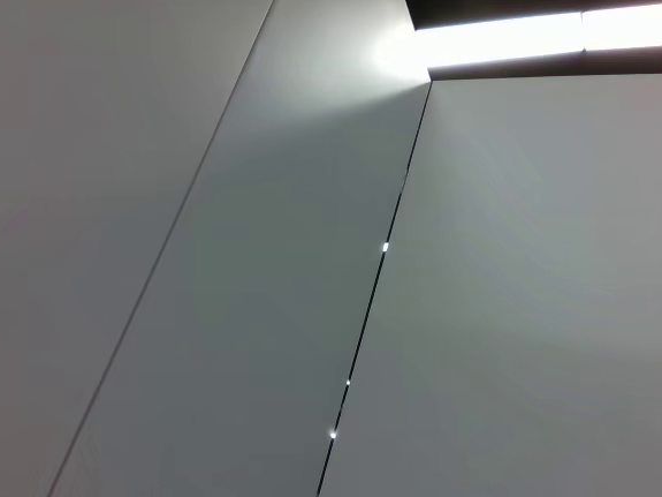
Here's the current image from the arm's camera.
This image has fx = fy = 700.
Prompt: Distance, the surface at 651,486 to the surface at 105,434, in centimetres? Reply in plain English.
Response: A straight line from the surface at 651,486 to the surface at 105,434 would be 54.3 centimetres long.

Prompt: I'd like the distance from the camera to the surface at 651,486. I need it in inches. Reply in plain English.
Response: Along the camera's viewing axis, the surface at 651,486 is 28.4 inches out.

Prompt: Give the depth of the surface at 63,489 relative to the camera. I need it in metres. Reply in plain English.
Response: The camera sees the surface at 63,489 at a depth of 0.472 metres.

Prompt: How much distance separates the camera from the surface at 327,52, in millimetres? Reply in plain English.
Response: Looking through the camera, the surface at 327,52 is about 794 millimetres away.

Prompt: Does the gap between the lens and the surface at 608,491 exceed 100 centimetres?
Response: No.

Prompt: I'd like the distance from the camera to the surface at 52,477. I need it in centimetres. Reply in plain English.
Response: From the lens, the surface at 52,477 is about 46.4 centimetres away.

